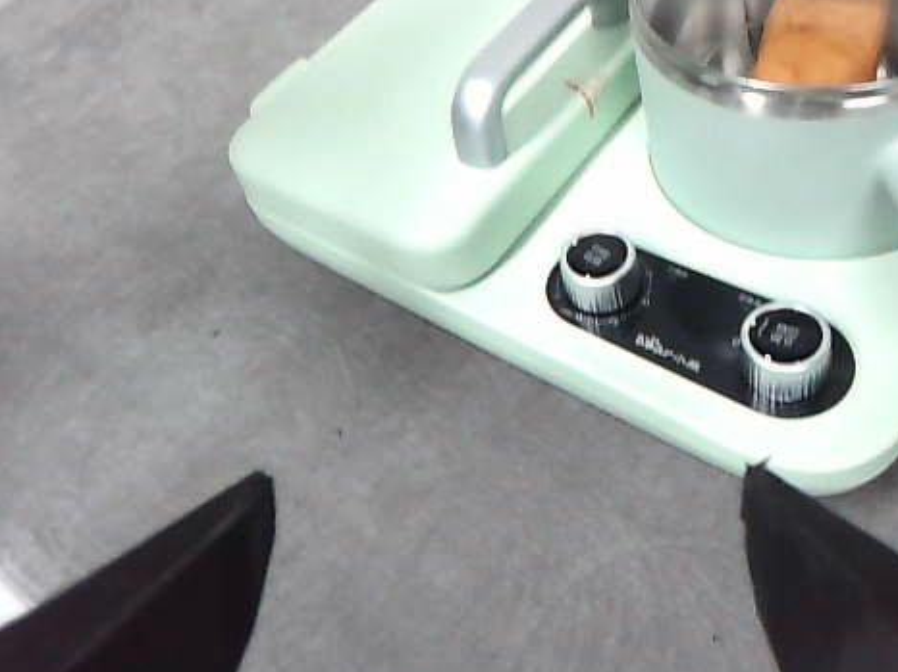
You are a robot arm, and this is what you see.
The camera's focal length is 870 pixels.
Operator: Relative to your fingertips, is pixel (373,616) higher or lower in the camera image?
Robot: lower
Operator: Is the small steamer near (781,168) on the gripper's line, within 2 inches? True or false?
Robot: false
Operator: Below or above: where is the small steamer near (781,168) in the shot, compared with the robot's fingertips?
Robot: above
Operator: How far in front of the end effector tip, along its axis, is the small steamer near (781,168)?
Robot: roughly 223 millimetres
